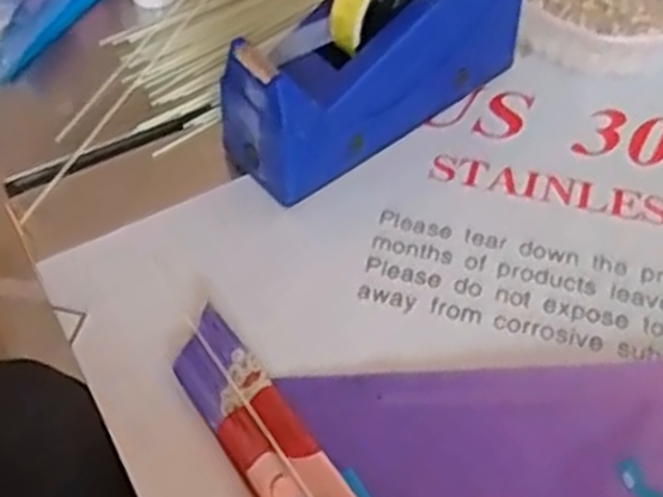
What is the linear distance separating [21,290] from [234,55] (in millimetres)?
626

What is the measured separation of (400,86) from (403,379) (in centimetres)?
17.9

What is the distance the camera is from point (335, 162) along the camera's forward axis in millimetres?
569

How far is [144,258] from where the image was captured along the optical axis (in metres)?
0.549

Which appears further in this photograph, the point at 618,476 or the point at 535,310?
the point at 535,310

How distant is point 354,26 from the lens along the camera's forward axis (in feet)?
1.746

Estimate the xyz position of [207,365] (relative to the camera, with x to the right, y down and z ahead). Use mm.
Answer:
(-69, 65, 503)

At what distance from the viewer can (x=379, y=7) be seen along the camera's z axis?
55.1cm

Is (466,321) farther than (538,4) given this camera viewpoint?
No

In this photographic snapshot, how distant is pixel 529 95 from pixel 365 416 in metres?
0.268

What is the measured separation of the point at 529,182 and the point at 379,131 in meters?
0.103

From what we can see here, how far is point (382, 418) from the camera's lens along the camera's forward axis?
1.594 ft

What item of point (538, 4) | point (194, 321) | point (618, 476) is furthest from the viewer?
point (538, 4)

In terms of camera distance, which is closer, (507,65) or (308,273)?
(308,273)

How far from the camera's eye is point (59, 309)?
1.730ft

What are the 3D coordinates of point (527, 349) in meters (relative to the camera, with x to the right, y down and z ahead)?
(0.109, 0.057, 0.511)

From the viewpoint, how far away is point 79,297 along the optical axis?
533mm

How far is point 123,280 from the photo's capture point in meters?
0.540

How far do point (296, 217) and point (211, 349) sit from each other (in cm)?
10.8

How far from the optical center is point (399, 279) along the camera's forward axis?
21.26 inches

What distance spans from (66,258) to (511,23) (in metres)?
0.322

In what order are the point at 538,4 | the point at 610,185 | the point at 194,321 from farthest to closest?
the point at 538,4 → the point at 610,185 → the point at 194,321

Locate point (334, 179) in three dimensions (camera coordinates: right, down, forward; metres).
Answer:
(0.002, -0.044, 0.580)
